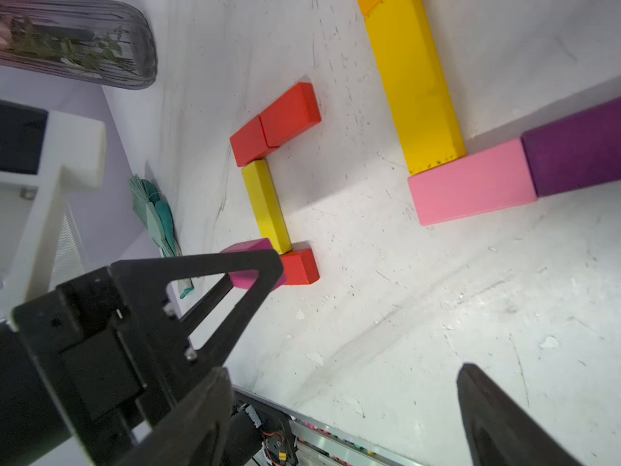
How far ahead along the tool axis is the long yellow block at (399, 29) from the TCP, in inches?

Around 4.6 inches forward.

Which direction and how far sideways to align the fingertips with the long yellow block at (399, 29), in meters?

Probably 0.029 meters to the right.

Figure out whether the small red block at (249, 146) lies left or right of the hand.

Left!

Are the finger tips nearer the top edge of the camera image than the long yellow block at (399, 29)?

No.

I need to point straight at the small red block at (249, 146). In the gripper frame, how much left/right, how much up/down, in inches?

The gripper should go 3.6 inches to the left and 1.0 inches up.

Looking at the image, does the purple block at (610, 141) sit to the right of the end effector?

yes

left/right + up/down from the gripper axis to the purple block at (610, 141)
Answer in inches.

The alignment correction needed for the purple block at (610, 141) in the gripper's own frame is 4.1 inches to the right and 2.5 inches up.

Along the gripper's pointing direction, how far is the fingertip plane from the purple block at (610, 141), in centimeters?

That'd be 4.9 centimeters.

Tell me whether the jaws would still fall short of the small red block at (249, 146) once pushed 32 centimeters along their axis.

no

